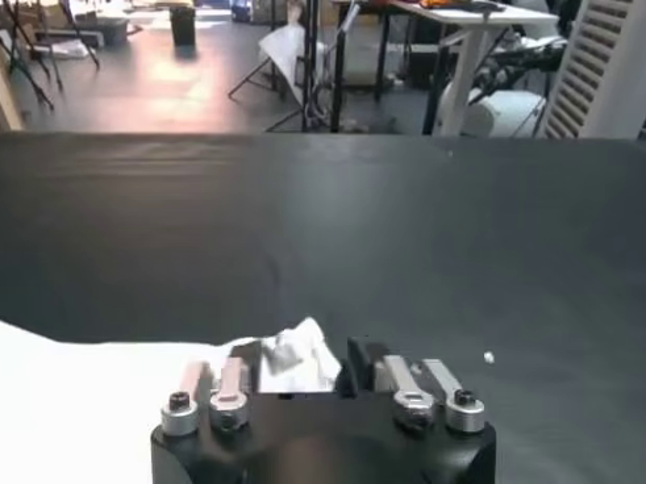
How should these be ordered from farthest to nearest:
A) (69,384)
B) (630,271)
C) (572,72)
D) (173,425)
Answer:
1. (572,72)
2. (630,271)
3. (69,384)
4. (173,425)

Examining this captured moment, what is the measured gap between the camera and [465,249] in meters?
0.325

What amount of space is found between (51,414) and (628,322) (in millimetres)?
324

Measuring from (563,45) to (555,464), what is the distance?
136.0cm

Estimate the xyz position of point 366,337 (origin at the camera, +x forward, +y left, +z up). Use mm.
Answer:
(250, -24, -55)

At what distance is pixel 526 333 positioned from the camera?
26.1 centimetres

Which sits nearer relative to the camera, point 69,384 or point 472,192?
point 69,384

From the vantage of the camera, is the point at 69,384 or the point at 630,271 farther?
the point at 630,271

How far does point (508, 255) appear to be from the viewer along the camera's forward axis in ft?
1.056

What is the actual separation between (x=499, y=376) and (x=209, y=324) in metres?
0.161

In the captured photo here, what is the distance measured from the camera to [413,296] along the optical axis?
0.918 ft

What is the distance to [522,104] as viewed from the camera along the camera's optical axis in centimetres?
252.9

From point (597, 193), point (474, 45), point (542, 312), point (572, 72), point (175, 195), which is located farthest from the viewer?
point (474, 45)

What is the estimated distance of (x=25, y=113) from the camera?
2723 mm

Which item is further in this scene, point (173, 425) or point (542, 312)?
point (542, 312)

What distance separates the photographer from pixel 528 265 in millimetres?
314

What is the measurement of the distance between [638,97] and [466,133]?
5.916 feet

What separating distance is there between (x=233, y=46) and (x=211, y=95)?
169.6 centimetres

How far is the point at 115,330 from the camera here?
240 millimetres

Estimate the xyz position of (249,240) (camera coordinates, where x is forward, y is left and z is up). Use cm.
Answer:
(31.8, 5.5, 0.1)

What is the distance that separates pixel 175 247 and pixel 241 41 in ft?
16.636

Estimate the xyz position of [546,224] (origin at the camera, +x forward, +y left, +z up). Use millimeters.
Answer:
(360, -177, 14)

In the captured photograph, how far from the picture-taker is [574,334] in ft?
0.860
